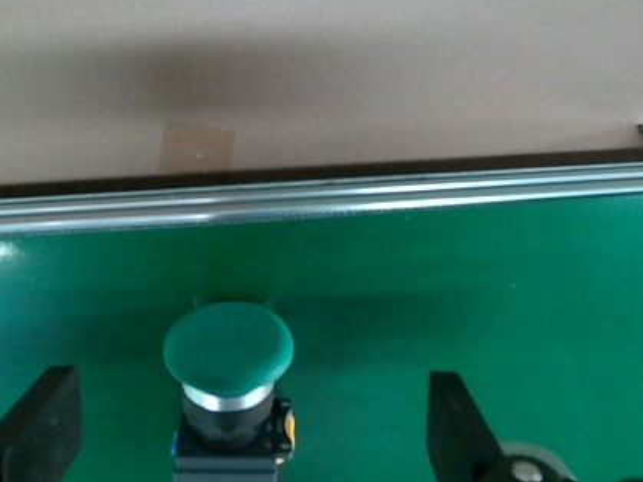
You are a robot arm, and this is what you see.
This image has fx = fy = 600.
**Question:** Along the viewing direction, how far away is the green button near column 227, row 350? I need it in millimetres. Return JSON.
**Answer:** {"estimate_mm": 185}

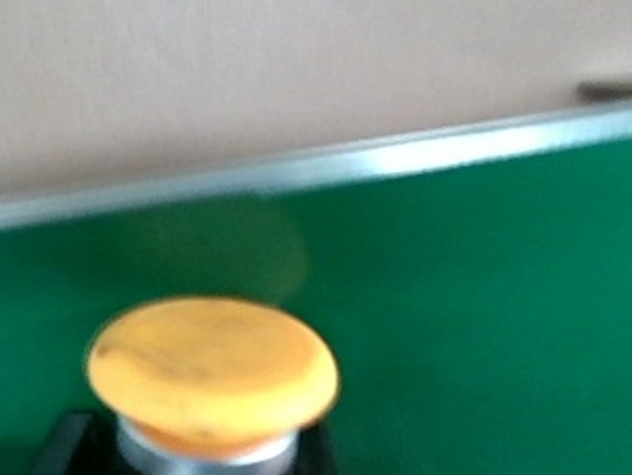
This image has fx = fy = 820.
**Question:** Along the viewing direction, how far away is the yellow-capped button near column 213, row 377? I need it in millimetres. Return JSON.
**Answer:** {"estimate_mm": 123}

